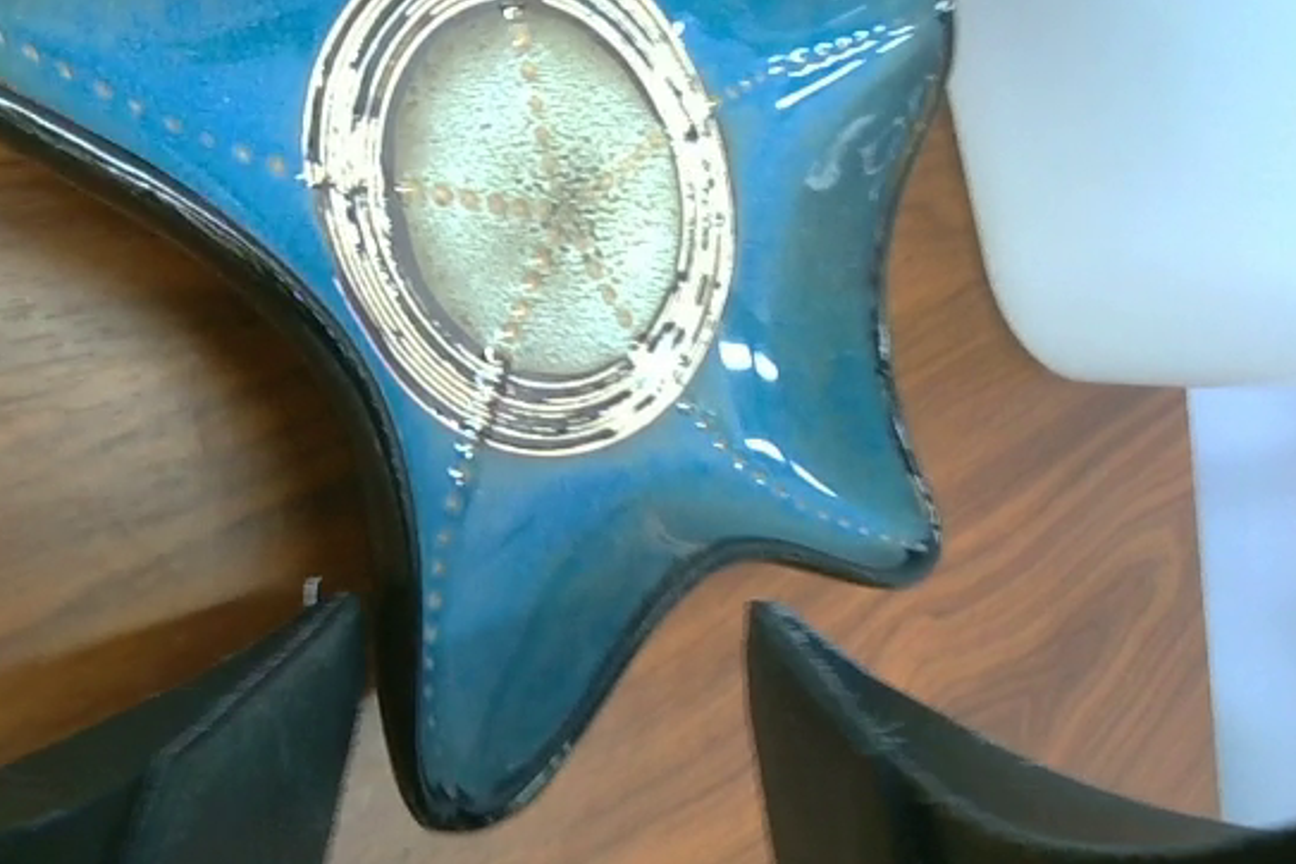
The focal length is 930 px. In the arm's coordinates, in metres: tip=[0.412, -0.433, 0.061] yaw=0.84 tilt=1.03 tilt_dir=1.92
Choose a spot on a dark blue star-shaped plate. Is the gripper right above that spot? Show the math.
Dark blue star-shaped plate: at (554, 153)
Spot straight below the gripper: (489, 606)
Error right in the picture ~ 0.021 m
Error up in the picture ~ 0.087 m
Picture right, in the arm's axes = (cos(yaw), sin(yaw)) = (cos(0.84), sin(0.84)) = (0.667, 0.745)
Picture up, in the arm's axes = (-sin(yaw), cos(yaw)) = (-0.745, 0.667)
Move = error right * picture right + error up * picture up = 0.021 * (0.667, 0.745) + 0.087 * (-0.745, 0.667) = (-0.051, 0.074) m
New position = tip + move = (0.412, -0.433) + (-0.051, 0.074) = (0.361, -0.359) m
Distance to move = sqrt((-0.051)**2 + 0.074**2) = 0.090 m
Lined up (within 0.02 m)? 0.090 >= 0.02, so no
